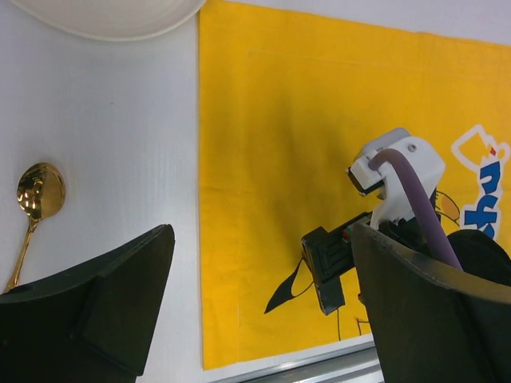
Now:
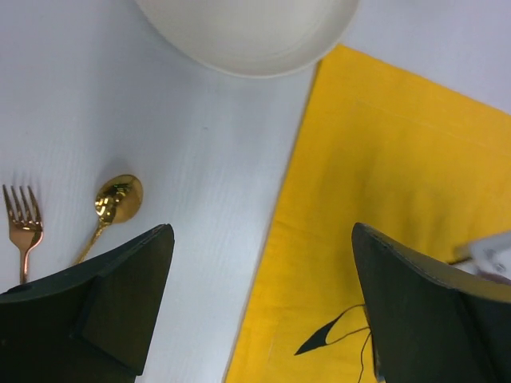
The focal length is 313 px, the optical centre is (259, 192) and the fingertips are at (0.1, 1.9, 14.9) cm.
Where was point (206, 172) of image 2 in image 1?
[121, 147]
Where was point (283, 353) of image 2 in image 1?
[253, 314]
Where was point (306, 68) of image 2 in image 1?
[190, 18]
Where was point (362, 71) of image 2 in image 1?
[245, 18]
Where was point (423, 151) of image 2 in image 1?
[330, 84]
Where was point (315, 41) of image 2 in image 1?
out of view
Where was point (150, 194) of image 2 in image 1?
[71, 180]
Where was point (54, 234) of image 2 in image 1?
out of view
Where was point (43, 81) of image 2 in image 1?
out of view
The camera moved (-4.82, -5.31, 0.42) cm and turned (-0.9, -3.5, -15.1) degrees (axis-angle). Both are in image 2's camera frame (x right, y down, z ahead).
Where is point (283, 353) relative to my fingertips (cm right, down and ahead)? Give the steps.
Match in image 1: (253, 314)
Lens distortion: small
Corrected for the turn = (253, 314) rotated by (0.9, 3.5, 15.1) degrees = (241, 305)
Disparity in y = 305 - 353 = -48 px
Pixels from centre = 305 - 192 = 113 px
Depth = (focal length × move down - pixels from centre × move ahead) / disparity = (313 × (-5.31) - 113 × 0.42) / (-48) = (-1662.03 - 47.46) / (-48) = -1709.49 / (-48) = 35.6 cm
Right of the camera ≈ 2.8 cm
Down from the camera ≈ 18.6 cm
From the fingertips = (right, down, depth) - fingertips = (2.8, 18.6, 35.6) - (0.1, 1.9, 14.9) = (2.7, 16.7, 20.7) cm
Would closing now pinch that exact spot? no
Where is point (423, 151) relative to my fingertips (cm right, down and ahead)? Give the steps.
Match in image 1: (330, 84)
Lens distortion: small
Corrected for the turn = (330, 84) rotated by (0.9, 3.5, 15.1) degrees = (378, 102)
Disparity in y = 102 - 151 = -49 px
Pixels from centre = 102 - 192 = -90 px
Depth = (focal length × move down - pixels from centre × move ahead) / disparity = (313 × (-5.31) - (-90) × 0.42) / (-49) = (-1662.03 - (-37.8)) / (-49) = -1624.23 / (-49) = 33.1 cm
Right of the camera ≈ 17.5 cm
Down from the camera ≈ -4.4 cm
From the fingertips = (right, down, depth) - fingertips = (17.5, -4.4, 33.1) - (0.1, 1.9, 14.9) = (17.4, -6.3, 18.2) cm
Would closing now pinch that exact spot? no
